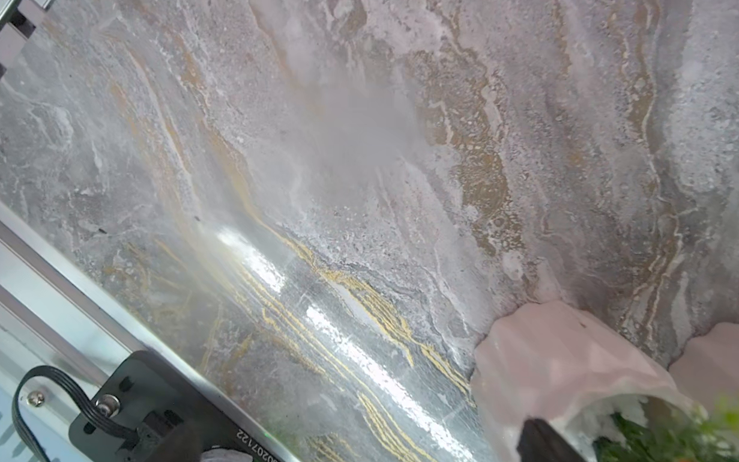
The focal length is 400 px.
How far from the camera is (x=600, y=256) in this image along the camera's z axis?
0.24 m

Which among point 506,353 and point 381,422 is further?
point 381,422

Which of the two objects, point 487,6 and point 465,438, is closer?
point 487,6

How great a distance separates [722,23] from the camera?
0.22m

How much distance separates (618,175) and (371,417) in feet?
0.65

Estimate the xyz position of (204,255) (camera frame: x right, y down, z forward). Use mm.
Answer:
(-96, 13, 234)

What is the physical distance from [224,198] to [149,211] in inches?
1.71

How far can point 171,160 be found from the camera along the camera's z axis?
0.22 metres

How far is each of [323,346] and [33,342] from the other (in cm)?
17.4

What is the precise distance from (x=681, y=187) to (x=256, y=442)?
0.29 m

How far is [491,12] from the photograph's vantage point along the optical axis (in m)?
0.21

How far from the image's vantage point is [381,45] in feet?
0.70

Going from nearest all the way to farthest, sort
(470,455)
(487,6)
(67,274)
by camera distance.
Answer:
(487,6) → (67,274) → (470,455)

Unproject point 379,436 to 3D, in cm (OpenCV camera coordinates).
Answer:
(0.6, 12.0, 25.9)

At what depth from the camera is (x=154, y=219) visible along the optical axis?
229 millimetres

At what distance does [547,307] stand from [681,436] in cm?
7.9

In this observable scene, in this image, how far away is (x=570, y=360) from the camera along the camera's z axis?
18.9 cm

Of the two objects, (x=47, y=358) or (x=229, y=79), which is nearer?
(x=229, y=79)

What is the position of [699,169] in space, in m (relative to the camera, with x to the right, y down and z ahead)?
(0.187, -0.033, 0.231)

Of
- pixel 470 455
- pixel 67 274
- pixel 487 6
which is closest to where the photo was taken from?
pixel 487 6

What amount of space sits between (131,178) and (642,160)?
0.29m

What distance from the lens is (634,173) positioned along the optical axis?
231 mm

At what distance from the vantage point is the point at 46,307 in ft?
0.78
